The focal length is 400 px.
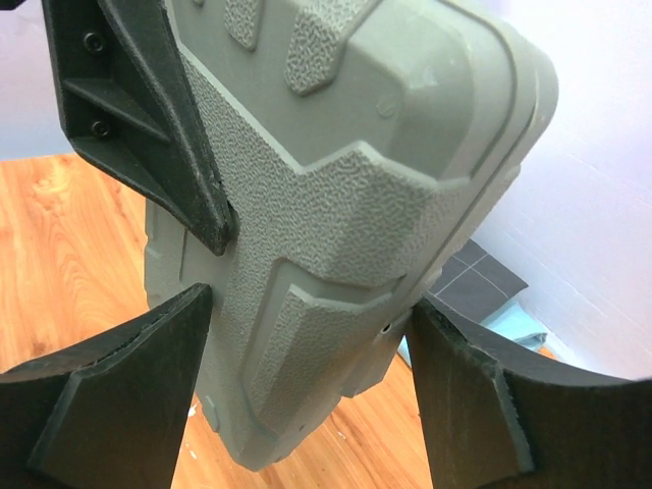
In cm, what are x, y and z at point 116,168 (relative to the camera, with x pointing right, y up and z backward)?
(-7.3, 2.6, -13.9)

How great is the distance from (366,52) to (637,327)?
613mm

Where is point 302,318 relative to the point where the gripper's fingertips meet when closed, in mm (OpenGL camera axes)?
(1, 0, 46)

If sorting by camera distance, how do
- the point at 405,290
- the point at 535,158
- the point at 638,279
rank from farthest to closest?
the point at 535,158 > the point at 638,279 > the point at 405,290

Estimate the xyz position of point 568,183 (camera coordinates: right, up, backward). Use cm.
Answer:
(33.3, 7.9, -53.2)

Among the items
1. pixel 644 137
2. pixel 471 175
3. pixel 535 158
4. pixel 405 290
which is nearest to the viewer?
pixel 471 175

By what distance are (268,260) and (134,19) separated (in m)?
0.078

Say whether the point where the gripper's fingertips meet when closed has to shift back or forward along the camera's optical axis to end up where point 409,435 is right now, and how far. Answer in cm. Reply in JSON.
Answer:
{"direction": "forward", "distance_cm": 29.3}

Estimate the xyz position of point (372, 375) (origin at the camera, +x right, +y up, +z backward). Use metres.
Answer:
(0.017, -0.047, -0.138)

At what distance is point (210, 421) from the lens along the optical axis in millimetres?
187

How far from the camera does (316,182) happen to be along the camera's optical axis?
0.086 m

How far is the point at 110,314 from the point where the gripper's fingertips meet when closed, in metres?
0.398

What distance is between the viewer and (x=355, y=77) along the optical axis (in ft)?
0.233

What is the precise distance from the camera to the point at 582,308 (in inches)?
21.90

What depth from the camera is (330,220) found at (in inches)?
3.36

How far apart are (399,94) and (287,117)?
0.102 feet

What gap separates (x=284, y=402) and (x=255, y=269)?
48 mm

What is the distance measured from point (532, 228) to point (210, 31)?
0.592 meters

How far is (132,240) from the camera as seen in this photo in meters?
0.543

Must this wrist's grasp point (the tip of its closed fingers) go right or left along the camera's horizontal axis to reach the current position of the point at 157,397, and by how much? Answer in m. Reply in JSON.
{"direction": "left", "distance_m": 0.036}

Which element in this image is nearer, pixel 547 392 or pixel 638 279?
pixel 547 392

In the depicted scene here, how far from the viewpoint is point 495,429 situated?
0.071 meters

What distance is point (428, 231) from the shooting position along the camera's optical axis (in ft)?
0.276

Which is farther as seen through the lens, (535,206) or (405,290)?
(535,206)

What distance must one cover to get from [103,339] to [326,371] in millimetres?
60

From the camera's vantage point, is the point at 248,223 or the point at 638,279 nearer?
the point at 248,223

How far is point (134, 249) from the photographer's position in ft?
1.751
